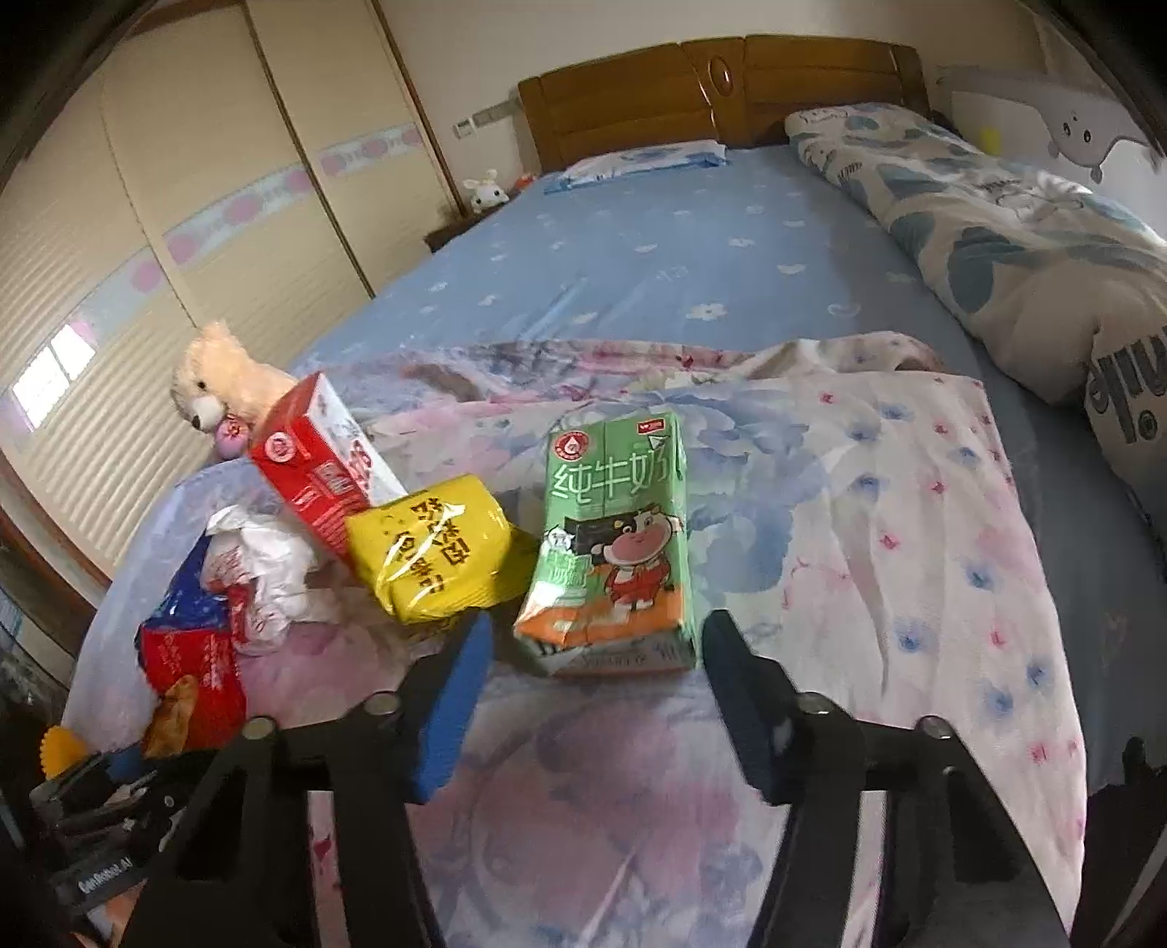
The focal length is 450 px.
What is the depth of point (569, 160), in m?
1.618
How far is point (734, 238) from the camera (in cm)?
59.1
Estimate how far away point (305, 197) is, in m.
1.201
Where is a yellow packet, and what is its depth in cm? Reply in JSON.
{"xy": [439, 551], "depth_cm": 12.9}
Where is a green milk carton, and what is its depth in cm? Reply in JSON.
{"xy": [610, 600], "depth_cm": 11.9}
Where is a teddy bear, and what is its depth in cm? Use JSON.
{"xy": [216, 383], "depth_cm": 35.4}
